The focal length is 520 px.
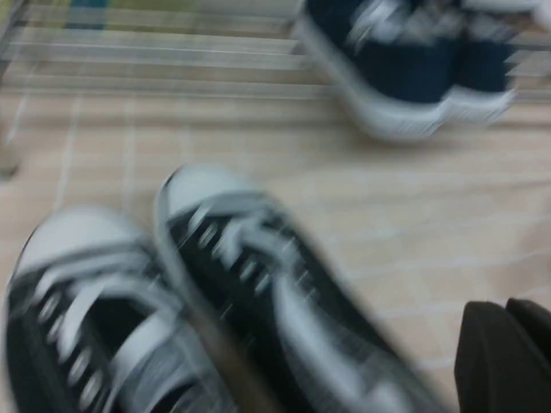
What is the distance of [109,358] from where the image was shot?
0.670 ft

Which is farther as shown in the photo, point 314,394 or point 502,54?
point 502,54

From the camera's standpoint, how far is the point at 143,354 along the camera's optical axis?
0.658 feet

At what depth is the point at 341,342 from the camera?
227 mm

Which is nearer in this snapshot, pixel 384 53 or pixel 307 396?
pixel 307 396

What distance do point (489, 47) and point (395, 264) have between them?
177 mm

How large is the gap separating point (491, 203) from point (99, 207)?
31.8 centimetres

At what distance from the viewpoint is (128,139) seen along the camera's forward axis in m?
0.464

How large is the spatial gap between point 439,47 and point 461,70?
0.134 ft

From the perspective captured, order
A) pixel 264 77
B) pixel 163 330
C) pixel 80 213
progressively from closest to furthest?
pixel 163 330
pixel 80 213
pixel 264 77

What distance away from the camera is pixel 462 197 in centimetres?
44.3

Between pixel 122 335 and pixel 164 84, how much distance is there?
0.373 meters

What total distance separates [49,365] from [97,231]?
0.089m

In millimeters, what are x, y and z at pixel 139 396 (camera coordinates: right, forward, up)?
(-48, 187, -68)

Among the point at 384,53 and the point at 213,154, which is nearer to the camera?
the point at 384,53

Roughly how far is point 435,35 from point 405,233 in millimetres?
146

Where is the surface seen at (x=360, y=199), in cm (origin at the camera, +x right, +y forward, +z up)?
(7.0, 42.5, 0.5)

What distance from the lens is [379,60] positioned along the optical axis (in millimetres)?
370

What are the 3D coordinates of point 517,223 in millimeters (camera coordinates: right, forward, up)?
(200, 421, -14)

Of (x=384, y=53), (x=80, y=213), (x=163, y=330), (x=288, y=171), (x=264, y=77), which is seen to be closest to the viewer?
(x=163, y=330)

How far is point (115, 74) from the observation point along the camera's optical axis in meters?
0.530

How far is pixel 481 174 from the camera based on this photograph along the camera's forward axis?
1.553 feet

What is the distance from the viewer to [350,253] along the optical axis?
1.226ft
